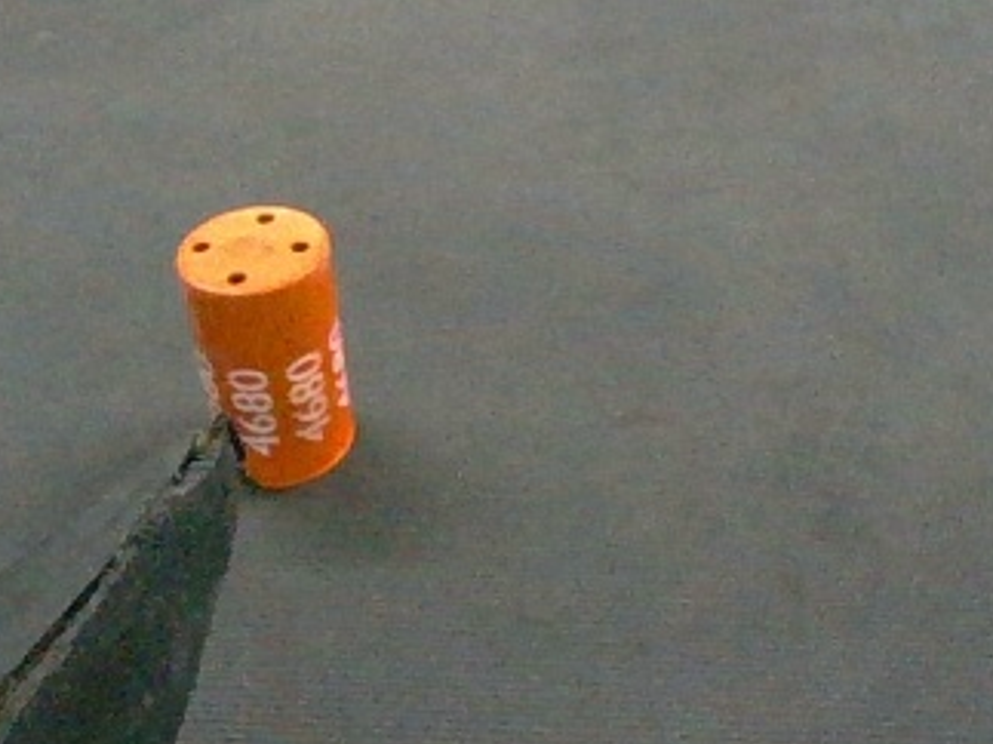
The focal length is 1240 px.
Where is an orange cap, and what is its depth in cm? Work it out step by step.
Location: (256, 269)
Opposite edges: (242, 209), (307, 478)
Apparent span = sqrt((307 - 242)**2 + (478 - 209)**2) = 277 px
Actual span ~ 8.9 cm
Depth = focal length * actual span / apparent span = 1240 * 8.9 / 277 = 39.8 cm
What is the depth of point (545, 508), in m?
0.393
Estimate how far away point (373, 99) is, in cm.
63.7
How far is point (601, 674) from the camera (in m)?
0.342
